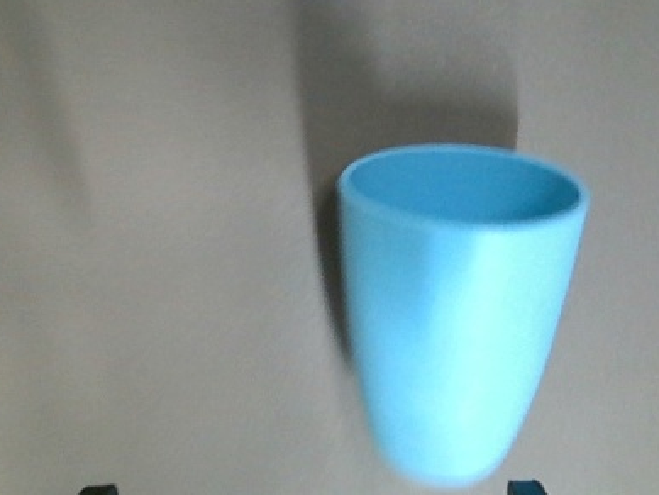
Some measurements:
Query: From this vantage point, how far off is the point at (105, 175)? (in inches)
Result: ~9.6 in.
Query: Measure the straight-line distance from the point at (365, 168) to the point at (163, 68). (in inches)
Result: ~3.2 in.
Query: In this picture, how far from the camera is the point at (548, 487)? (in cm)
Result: ~30.7 cm.
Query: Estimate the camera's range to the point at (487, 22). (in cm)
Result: ~23.6 cm.
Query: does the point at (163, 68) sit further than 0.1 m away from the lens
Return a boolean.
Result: True
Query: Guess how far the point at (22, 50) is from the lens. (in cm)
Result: ~23.1 cm.
